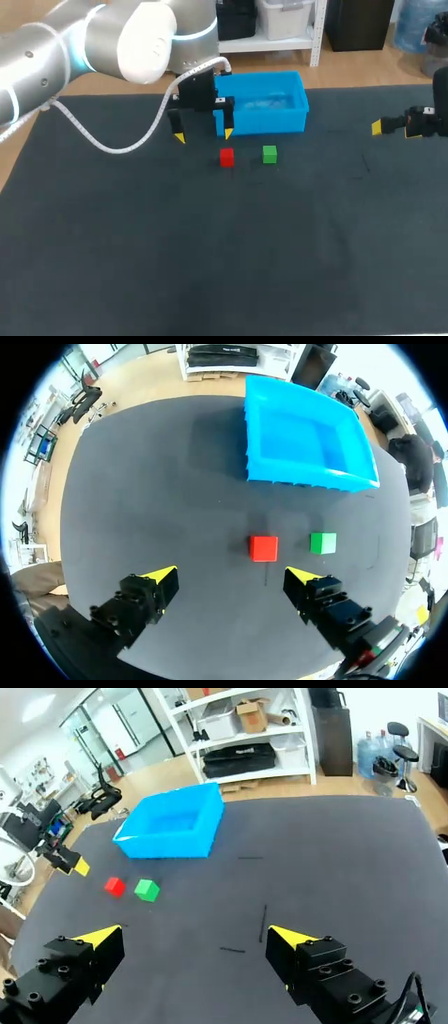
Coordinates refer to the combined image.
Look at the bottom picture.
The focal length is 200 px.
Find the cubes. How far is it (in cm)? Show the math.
Position in the image: (147, 889)
Edges: (141, 900), (153, 880)
Size in pixels = √((153 - 141)² + (900 - 880)²) = 23 px
True size ≈ 4.4 cm
Distance = focal length × true size / size in pixels = 200 × 4.4 / 23 = 38.3 cm
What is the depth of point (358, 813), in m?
0.303
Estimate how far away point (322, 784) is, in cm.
146.8
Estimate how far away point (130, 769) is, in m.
3.813
